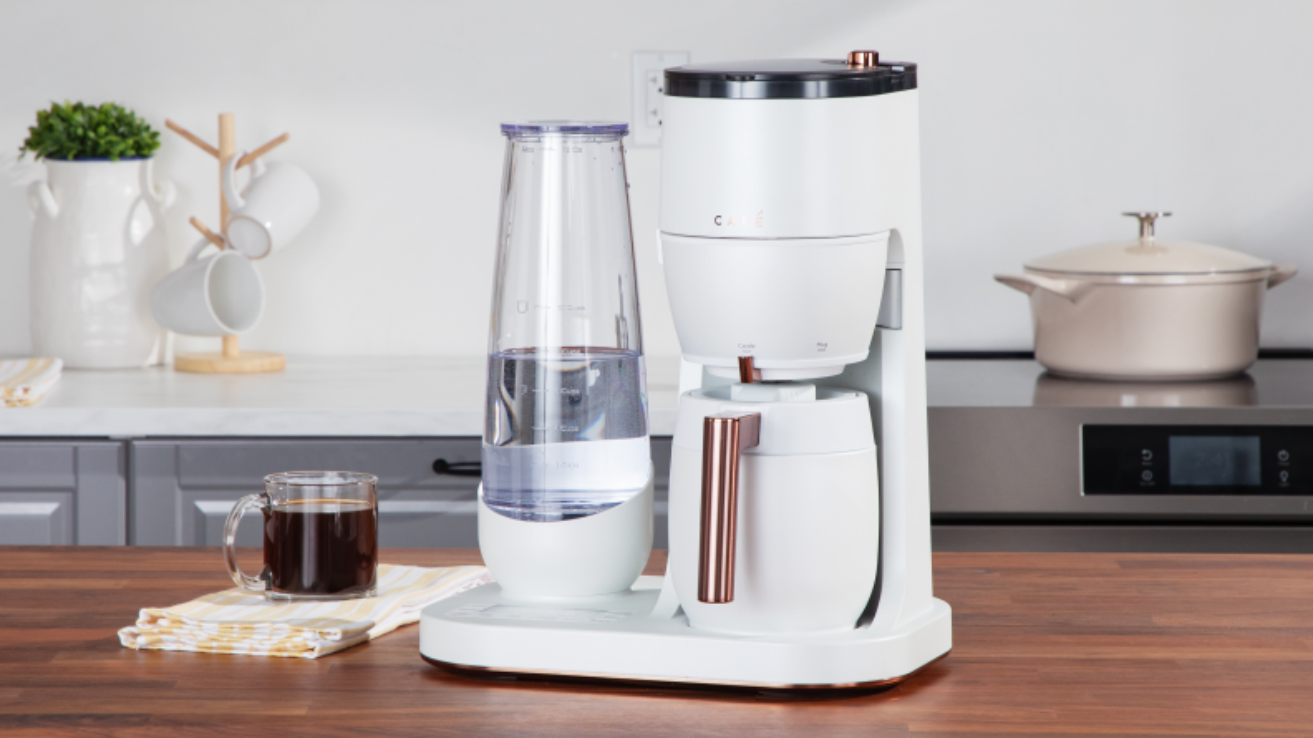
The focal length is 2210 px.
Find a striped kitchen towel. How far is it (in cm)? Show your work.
Pixel: (299, 617)
Edges: (120, 640), (491, 577)
Apparent span = √((491 − 120)² + (640 − 577)²) = 376 px
Actual span ≈ 24.2 cm
Distance = focal length × actual span ÷ apparent span = 2210 × 24.2 ÷ 376 = 142.2 cm
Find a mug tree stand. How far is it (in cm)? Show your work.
Pixel: (231, 342)
Edges: (221, 113), (227, 372)
Apparent span = √((227 − 221)² + (372 − 113)²) = 259 px
Actual span ≈ 29.7 cm
Distance = focal length × actual span ÷ apparent span = 2210 × 29.7 ÷ 259 = 253.4 cm
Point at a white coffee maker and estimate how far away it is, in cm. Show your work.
Pixel: (768, 405)
Edges: (703, 684), (847, 57)
Apparent span = √((847 − 703)² + (684 − 57)²) = 643 px
Actual span ≈ 38.8 cm
Distance = focal length × actual span ÷ apparent span = 2210 × 38.8 ÷ 643 = 133.4 cm
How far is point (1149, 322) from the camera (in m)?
2.265
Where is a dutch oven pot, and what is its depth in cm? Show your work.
Pixel: (1148, 309)
Edges: (1002, 282), (1293, 272)
Apparent span = √((1293 − 1002)² + (282 − 272)²) = 291 px
Actual span ≈ 30.0 cm
Distance = focal length × actual span ÷ apparent span = 2210 × 30.0 ÷ 291 = 227.8 cm
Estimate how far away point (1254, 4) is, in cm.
257.6
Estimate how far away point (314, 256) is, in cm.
268.0
